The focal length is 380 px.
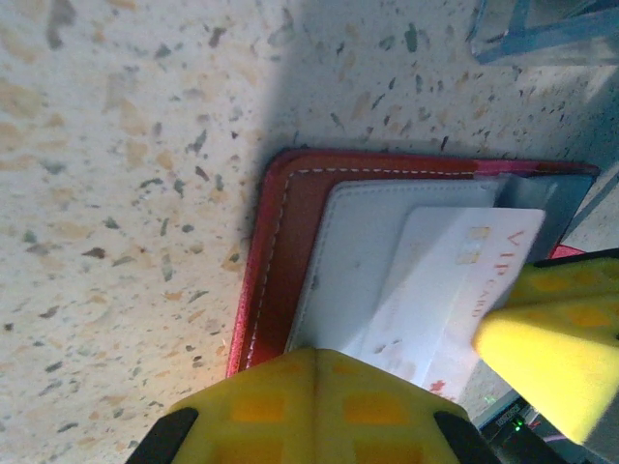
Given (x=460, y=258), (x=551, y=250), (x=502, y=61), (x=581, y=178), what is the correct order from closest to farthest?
(x=502, y=61) → (x=460, y=258) → (x=581, y=178) → (x=551, y=250)

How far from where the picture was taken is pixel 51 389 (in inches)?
2.40

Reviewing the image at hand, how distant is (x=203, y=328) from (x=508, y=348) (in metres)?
0.098

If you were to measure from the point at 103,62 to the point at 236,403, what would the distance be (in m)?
0.055

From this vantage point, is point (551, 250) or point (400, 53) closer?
point (400, 53)

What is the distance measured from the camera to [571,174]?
5.30 inches

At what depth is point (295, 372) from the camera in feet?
0.248

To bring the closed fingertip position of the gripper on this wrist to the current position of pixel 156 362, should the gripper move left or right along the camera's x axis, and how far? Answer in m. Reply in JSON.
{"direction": "left", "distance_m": 0.030}

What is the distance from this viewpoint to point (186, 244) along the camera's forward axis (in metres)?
0.062

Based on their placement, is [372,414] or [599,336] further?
[599,336]

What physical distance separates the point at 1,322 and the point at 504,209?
111mm

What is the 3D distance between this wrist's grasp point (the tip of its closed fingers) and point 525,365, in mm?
71

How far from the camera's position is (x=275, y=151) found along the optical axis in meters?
0.063

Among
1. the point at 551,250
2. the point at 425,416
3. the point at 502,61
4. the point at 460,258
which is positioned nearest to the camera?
the point at 425,416

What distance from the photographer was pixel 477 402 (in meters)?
0.289

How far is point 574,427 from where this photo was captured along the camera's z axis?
11.0cm

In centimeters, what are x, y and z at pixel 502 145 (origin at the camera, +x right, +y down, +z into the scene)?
(5.5, -2.5, 10.7)

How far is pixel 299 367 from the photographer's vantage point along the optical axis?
77 mm

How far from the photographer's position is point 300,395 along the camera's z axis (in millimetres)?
67

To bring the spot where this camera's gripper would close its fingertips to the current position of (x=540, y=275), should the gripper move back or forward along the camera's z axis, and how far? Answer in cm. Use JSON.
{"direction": "forward", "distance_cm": 4.3}

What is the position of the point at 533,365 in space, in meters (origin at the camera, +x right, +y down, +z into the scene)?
(0.069, 0.041, 0.115)

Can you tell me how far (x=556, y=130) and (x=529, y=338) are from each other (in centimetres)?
6.8

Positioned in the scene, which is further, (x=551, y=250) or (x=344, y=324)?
(x=551, y=250)

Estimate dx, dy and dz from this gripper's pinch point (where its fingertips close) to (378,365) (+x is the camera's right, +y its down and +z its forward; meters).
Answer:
(0.019, 0.005, 0.017)

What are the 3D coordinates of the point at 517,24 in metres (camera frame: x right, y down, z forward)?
(0.044, -0.043, 0.078)

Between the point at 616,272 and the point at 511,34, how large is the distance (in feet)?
0.331

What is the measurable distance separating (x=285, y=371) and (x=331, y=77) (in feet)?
0.185
